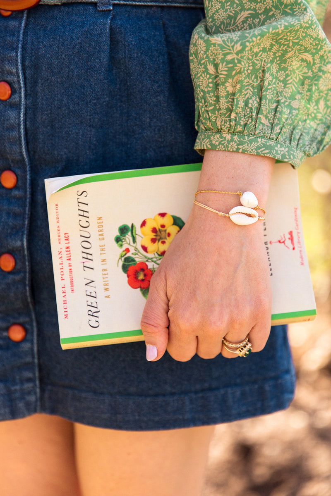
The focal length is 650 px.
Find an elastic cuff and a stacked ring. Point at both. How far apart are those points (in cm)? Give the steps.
Elastic cuff: pixel (248, 146), depth ≈ 50.6 cm
Stacked ring: pixel (238, 347), depth ≈ 51.5 cm
Gap across the image ≈ 15.9 cm
Depth gap = 51.5 − 50.6 = 0.9 cm
Total distance = √(gap across the image² + depth gap²) = √(15.9² + 0.9²) = 15.9 cm
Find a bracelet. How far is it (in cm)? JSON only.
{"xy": [239, 211], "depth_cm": 49.3}
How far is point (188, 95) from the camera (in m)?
0.56
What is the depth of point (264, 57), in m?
0.50
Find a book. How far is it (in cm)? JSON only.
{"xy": [132, 257], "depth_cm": 55.1}
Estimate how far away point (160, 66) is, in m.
0.55
